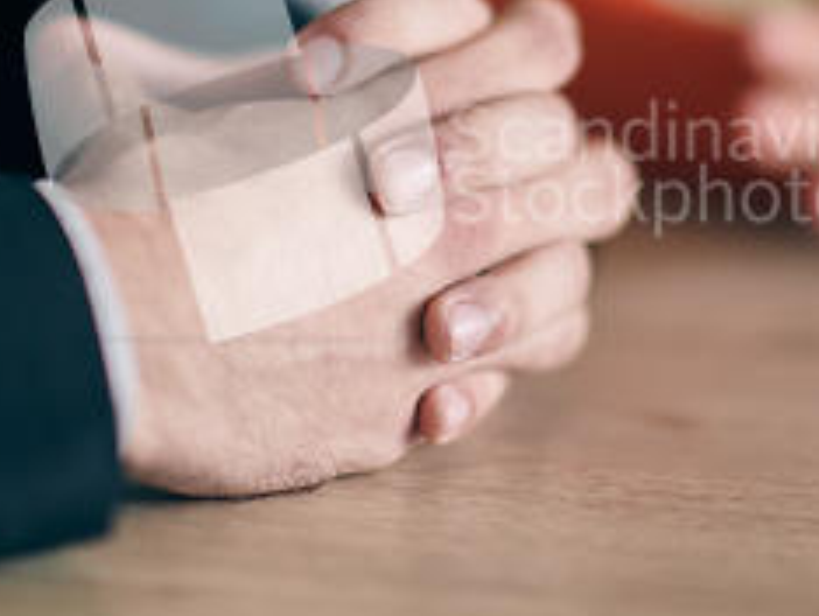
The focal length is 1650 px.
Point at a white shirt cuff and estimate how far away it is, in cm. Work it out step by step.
Location: (103, 309)
Edge pixels: (47, 180), (127, 453)
Span in the image = √((127 − 47)² + (453 − 180)²) = 284 px
True span ≈ 7.0 cm
Distance = focal length × true span / span in the image = 1650 × 7.0 / 284 = 40.7 cm
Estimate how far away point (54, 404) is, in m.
0.385
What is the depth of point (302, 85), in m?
0.472
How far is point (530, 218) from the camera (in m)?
0.483
